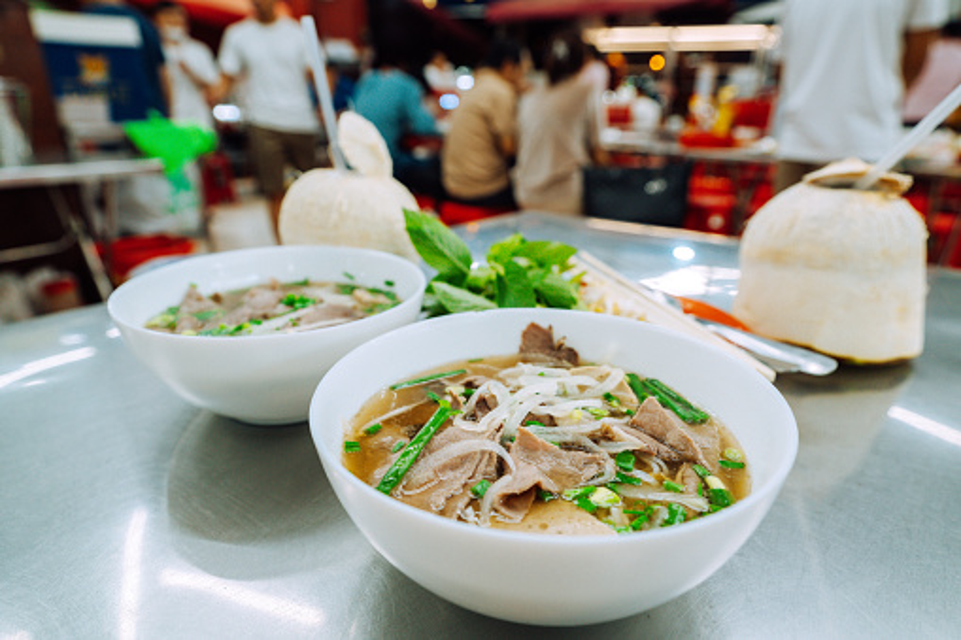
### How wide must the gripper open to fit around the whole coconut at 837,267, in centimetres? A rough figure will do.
It's about 12 centimetres across.

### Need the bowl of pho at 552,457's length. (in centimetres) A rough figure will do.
It's about 20 centimetres long.

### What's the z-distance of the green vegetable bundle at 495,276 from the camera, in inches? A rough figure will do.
I'd say 16 inches.

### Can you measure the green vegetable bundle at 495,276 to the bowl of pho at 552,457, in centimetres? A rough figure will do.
16 centimetres or so.

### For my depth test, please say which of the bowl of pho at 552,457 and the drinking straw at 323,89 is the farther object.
The drinking straw is the more distant one.

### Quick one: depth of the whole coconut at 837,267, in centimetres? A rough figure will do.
About 39 centimetres from the camera.

